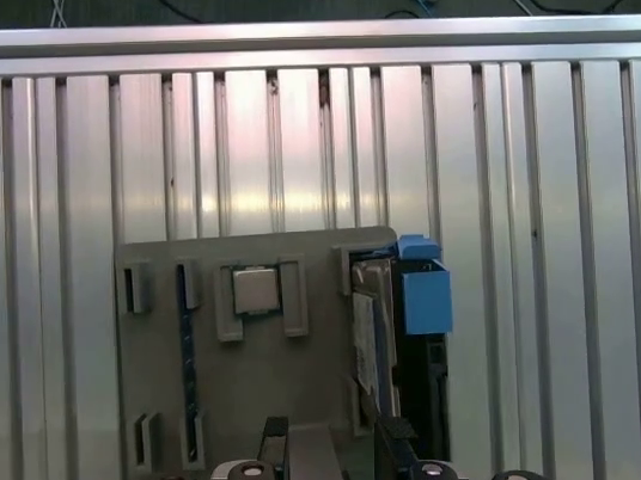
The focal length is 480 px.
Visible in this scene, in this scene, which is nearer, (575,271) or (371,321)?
(371,321)

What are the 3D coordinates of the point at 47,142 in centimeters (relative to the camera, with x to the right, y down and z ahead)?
(-20.6, -7.4, 35.1)

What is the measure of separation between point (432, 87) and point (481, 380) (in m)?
0.229

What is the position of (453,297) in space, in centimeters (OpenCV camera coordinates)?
(10.2, 4.4, 36.5)

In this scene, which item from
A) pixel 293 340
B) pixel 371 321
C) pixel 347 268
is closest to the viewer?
pixel 371 321

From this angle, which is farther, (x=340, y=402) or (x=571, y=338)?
(x=571, y=338)

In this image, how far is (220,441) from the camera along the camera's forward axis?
33.8 cm

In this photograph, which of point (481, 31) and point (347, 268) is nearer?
point (347, 268)

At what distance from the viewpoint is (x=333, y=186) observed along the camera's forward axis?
36.5 centimetres

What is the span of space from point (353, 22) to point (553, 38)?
160mm

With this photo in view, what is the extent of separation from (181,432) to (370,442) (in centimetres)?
13.6

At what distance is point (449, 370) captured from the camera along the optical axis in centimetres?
36.1

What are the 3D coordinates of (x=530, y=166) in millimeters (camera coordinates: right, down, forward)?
(165, -58, 380)

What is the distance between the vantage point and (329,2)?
1.238 meters

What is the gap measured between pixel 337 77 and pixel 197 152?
0.399 feet

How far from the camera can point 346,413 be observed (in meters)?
0.345

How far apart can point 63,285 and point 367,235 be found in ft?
0.757

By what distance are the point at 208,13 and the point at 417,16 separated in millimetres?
540

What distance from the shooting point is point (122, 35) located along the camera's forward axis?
0.358 metres

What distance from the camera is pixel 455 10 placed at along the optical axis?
126.4 centimetres

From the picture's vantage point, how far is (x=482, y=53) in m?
0.378

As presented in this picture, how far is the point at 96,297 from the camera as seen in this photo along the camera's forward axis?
0.345 metres

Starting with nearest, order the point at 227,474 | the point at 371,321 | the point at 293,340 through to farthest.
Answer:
the point at 227,474 < the point at 371,321 < the point at 293,340
